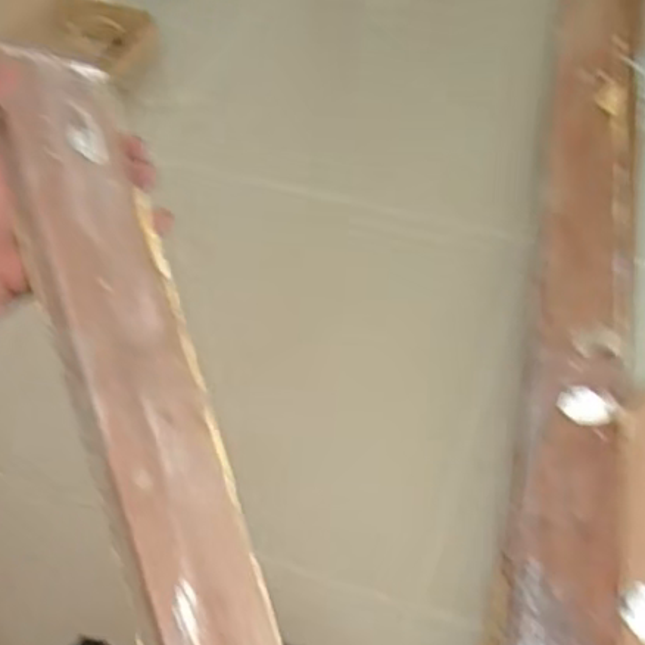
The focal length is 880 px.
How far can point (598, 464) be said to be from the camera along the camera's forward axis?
2.972ft

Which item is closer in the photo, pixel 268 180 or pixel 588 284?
pixel 588 284

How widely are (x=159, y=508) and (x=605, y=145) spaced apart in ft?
3.28

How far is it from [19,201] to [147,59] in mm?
1270

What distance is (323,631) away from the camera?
903 mm

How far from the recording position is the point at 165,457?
0.52 metres

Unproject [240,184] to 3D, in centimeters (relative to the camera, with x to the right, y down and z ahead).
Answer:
(-12.8, -21.0, 136.9)

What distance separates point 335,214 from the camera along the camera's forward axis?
4.418 feet

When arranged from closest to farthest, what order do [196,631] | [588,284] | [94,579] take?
1. [196,631]
2. [94,579]
3. [588,284]

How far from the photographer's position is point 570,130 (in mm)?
1378

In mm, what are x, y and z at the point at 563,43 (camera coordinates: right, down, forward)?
(403, -465, 1520)

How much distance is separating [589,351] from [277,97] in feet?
3.09

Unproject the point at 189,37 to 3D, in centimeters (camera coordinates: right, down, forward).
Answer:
(-26.6, -56.2, 177.4)

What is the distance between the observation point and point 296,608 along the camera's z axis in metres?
0.91

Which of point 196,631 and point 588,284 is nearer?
point 196,631

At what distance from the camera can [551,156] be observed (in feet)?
4.47

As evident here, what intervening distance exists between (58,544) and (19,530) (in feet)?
0.15

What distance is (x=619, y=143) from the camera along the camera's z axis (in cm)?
128.8

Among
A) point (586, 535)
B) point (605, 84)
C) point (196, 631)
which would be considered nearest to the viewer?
point (196, 631)

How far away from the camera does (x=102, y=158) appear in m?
0.57

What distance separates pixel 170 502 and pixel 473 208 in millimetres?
954

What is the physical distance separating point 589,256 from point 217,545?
719mm
